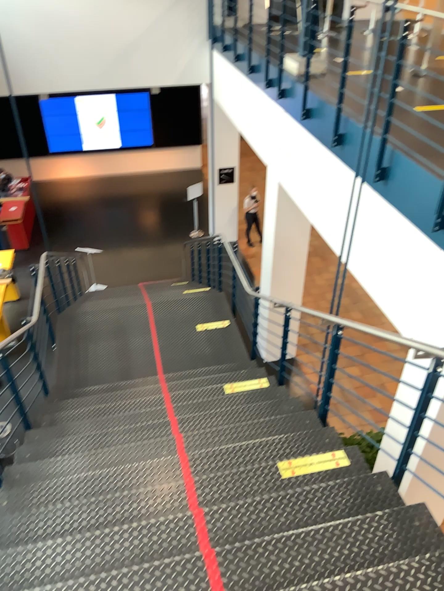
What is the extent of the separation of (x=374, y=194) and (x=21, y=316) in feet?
10.1

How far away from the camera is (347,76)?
440cm

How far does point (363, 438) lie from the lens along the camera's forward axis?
2.87 meters

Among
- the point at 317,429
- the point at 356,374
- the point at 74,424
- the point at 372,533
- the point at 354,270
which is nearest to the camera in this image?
the point at 372,533

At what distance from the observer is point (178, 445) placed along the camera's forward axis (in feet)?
8.18

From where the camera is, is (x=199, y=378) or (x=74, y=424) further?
(x=199, y=378)

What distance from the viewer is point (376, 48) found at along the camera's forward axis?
240cm

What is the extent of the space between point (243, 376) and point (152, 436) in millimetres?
1467

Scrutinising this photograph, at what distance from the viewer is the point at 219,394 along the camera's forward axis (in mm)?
4238

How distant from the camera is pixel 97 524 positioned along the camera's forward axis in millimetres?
2447

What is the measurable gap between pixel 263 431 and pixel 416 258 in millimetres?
1786

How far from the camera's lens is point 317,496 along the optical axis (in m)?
2.46

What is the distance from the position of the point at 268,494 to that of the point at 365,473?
1.79ft

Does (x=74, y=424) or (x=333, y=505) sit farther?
(x=74, y=424)

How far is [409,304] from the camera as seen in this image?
394 cm

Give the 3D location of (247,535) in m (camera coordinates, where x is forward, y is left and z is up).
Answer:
(2.19, -0.12, -1.10)

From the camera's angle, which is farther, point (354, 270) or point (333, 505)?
point (354, 270)

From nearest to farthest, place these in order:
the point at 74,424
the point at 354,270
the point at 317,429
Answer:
the point at 317,429, the point at 74,424, the point at 354,270

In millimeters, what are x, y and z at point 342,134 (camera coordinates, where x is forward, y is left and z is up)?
(4664, -1154, 1481)

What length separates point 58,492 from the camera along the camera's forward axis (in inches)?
112

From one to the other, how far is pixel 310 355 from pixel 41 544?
2452mm

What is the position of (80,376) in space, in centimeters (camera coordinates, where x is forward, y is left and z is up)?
(496, 142, -88)

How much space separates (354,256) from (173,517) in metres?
3.18
